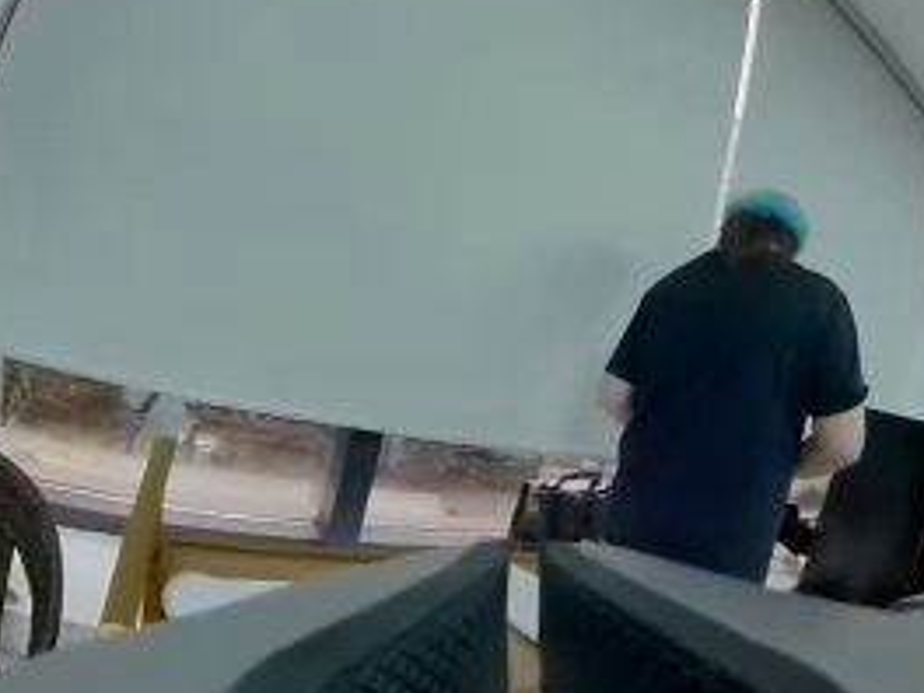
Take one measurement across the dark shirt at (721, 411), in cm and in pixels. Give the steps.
Physical span ≈ 40.9 cm
Edges: (613, 357), (801, 451)
Span in the image = sqrt((801 - 613)^2 + (451 - 357)^2) = 210 px
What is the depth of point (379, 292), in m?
1.046
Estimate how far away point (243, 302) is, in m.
0.922
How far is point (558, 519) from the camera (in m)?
1.217
